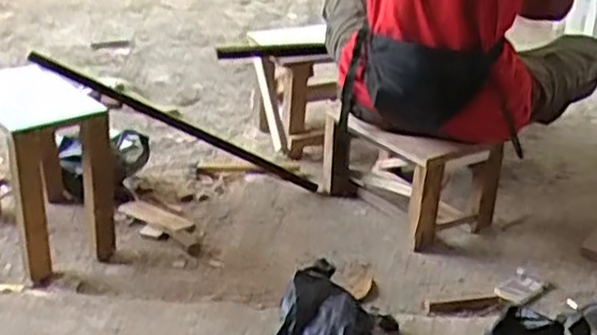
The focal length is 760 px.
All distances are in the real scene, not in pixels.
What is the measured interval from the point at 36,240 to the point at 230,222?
400mm

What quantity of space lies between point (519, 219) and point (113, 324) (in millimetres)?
881

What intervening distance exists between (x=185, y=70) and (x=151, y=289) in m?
1.116

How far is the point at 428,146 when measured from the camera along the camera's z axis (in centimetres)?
145.3

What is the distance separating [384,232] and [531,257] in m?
0.313

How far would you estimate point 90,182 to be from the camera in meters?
1.440

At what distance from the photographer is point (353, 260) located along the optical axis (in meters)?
1.478

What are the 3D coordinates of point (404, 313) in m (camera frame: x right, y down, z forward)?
(0.187, 0.257, 1.334)

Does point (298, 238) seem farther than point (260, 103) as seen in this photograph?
No

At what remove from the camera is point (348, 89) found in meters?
1.516

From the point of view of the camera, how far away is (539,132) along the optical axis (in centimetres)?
203.0

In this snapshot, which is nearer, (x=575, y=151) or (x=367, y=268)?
(x=367, y=268)

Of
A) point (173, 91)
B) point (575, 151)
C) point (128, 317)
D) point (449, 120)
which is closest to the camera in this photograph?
point (128, 317)

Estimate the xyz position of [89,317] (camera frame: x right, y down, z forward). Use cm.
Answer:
(-34.3, 24.7, 126.0)

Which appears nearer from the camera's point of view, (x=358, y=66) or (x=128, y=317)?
(x=128, y=317)

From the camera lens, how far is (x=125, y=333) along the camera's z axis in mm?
1223

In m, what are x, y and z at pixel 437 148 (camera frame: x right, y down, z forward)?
(0.266, -0.037, 1.453)

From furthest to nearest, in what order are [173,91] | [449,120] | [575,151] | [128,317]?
[173,91] → [575,151] → [449,120] → [128,317]

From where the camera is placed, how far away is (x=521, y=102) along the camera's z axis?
1.491 metres

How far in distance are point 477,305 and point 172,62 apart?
140.3 cm

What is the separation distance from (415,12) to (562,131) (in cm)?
95.5

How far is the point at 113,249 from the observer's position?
57.26 inches

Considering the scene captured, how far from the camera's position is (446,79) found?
4.566 feet
